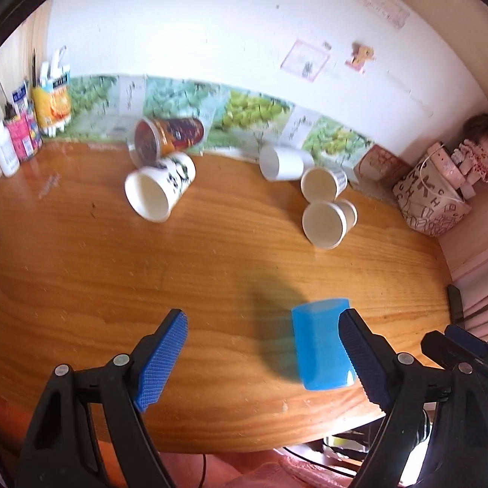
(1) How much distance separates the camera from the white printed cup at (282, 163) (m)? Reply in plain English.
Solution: Looking through the camera, the white printed cup at (282, 163) is about 0.364 meters away.
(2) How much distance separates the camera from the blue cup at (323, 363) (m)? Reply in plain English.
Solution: Looking through the camera, the blue cup at (323, 363) is about 0.221 meters away.
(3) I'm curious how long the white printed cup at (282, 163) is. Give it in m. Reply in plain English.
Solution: A ruler laid along the white printed cup at (282, 163) would read about 0.099 meters.
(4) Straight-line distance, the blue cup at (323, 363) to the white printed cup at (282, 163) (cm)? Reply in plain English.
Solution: As the crow flies, the blue cup at (323, 363) to the white printed cup at (282, 163) is 30.4 centimeters.
